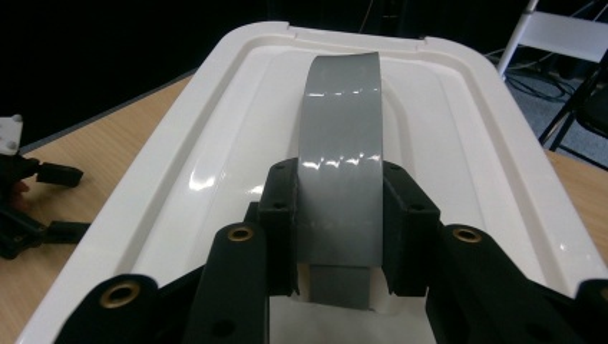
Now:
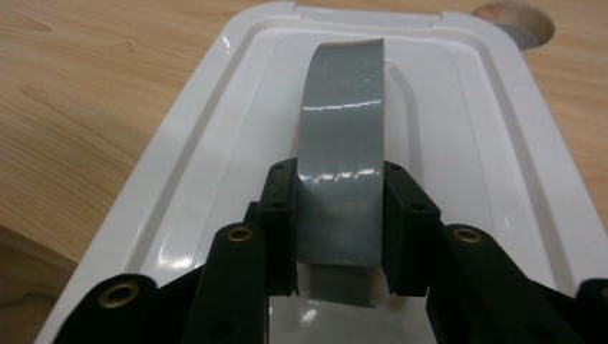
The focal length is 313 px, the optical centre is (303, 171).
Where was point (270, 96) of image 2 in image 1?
hidden
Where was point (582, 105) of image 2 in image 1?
hidden
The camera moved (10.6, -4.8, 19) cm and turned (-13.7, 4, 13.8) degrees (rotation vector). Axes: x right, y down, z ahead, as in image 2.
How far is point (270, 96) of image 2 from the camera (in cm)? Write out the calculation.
Same point in image 1: hidden, so can't triangulate
Estimated depth ≈ 18.6 cm
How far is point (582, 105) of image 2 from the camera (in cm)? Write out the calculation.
Same point in image 1: hidden, so can't triangulate
Estimated depth ≈ 16.3 cm
